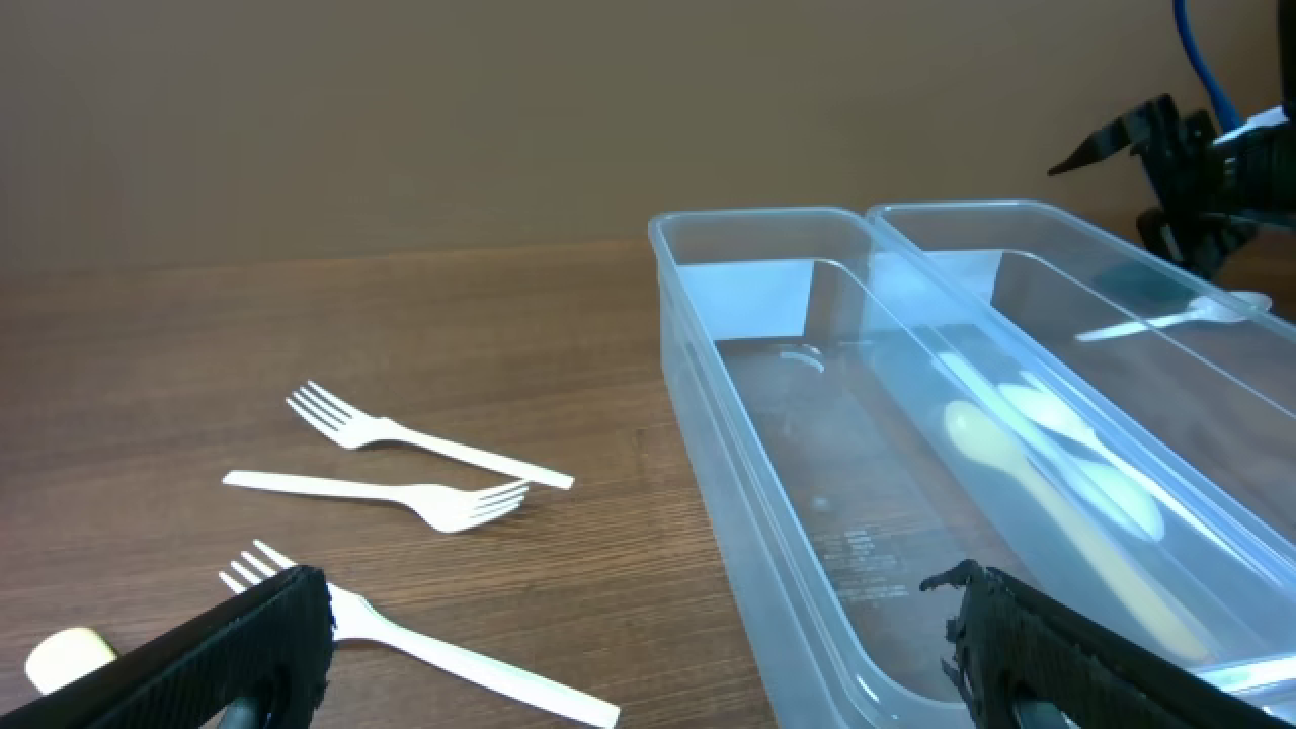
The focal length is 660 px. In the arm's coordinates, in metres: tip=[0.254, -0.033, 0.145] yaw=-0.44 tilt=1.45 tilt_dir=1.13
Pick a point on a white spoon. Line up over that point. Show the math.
White spoon: at (1203, 310)
Spot straight below the gripper: below the image
Offset right in the image ≈ 0.276 m
Offset up in the image ≈ 0.228 m
Image right, in the arm's axes = (cos(yaw), sin(yaw)) = (cos(-0.44), sin(-0.44)) = (0.905, -0.426)
Image up, in the arm's axes = (-sin(yaw), cos(yaw)) = (0.426, 0.905)
Move = offset right × image right + offset up × image up = 0.276 × (0.905, -0.426) + 0.228 × (0.426, 0.905) = (0.347, 0.089) m
New position = tip + move = (0.254, -0.033) + (0.347, 0.089) = (0.601, 0.056) m
Distance to move = √(0.347² + 0.089²) = 0.358 m
Lined up before the move (within 0.02 m)? 0.358 ≥ 0.02, so no
